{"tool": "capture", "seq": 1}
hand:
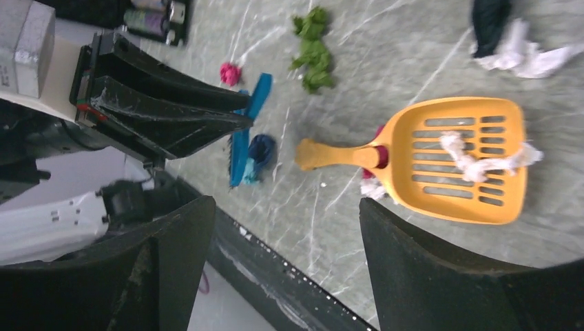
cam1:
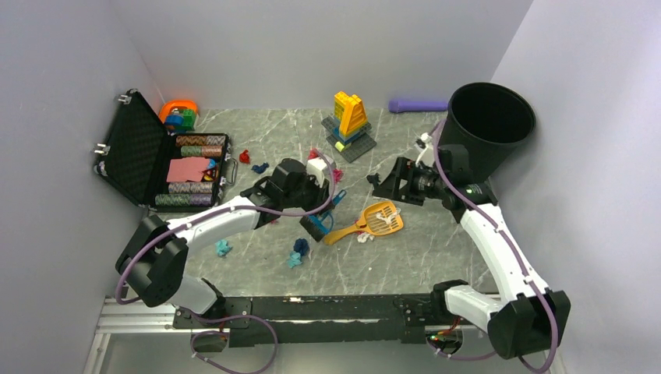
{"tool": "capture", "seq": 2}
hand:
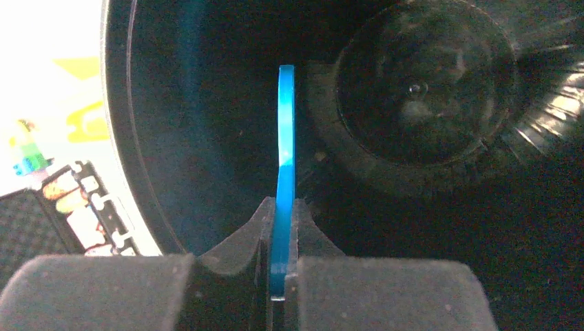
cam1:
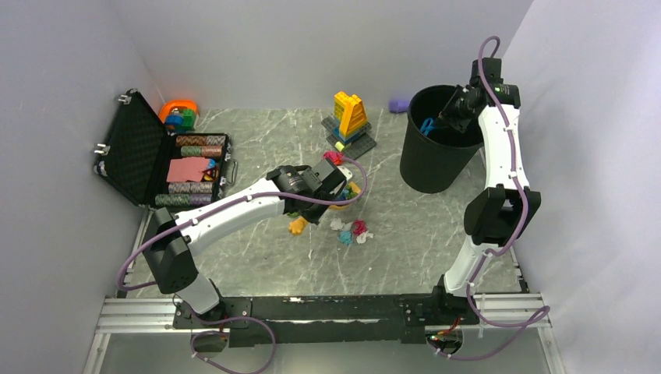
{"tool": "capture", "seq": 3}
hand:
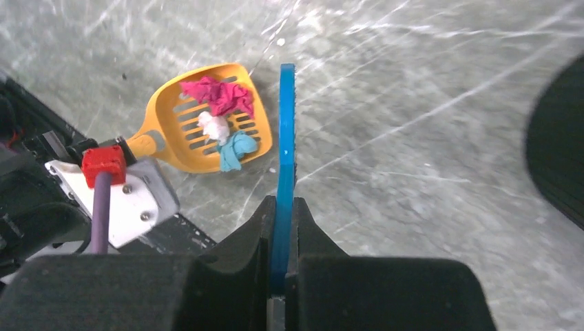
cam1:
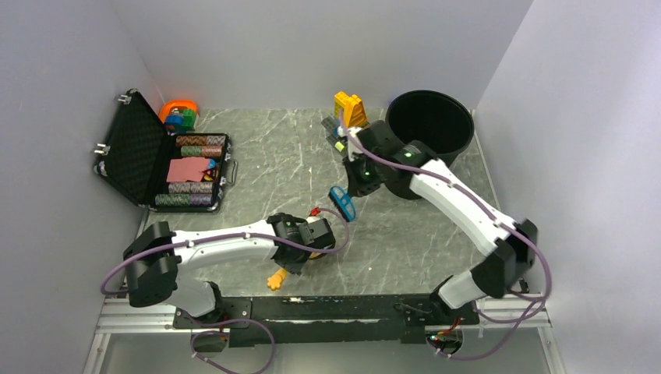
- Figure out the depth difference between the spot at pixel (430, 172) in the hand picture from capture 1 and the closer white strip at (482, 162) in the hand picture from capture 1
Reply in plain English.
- 5.3 centimeters farther.
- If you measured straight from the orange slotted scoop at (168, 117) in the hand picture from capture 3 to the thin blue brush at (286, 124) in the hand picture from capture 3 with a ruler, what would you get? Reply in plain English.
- It comes to 20.7 centimeters.
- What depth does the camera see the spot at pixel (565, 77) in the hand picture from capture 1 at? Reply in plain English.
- 22.1 centimeters.
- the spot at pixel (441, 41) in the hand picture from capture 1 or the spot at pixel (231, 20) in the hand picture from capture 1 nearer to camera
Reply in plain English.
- Closer: the spot at pixel (441, 41) in the hand picture from capture 1
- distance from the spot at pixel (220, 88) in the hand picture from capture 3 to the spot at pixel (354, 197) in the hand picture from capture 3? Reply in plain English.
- Looks like 18.8 centimeters.
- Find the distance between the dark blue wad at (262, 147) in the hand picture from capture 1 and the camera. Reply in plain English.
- Roughly 42.8 centimeters from the viewpoint.
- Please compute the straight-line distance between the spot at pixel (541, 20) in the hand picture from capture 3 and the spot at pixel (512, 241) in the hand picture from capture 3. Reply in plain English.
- Straight line: 22.0 centimeters.
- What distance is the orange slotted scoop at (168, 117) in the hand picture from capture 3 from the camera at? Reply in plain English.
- About 31.5 centimeters from the camera.
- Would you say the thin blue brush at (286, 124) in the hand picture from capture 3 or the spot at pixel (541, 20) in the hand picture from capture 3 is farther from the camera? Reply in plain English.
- the spot at pixel (541, 20) in the hand picture from capture 3
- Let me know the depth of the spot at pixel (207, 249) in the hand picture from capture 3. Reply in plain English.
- It's roughly 40.6 centimeters from the lens.
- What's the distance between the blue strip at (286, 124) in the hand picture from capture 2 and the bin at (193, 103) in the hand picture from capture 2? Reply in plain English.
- About 6.3 centimeters, straight-line.
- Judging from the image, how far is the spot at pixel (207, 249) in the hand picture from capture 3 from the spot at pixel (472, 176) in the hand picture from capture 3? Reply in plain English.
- They're about 33.6 centimeters apart.
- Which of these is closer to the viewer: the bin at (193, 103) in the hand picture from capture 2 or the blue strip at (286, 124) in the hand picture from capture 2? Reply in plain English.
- The blue strip is closest.
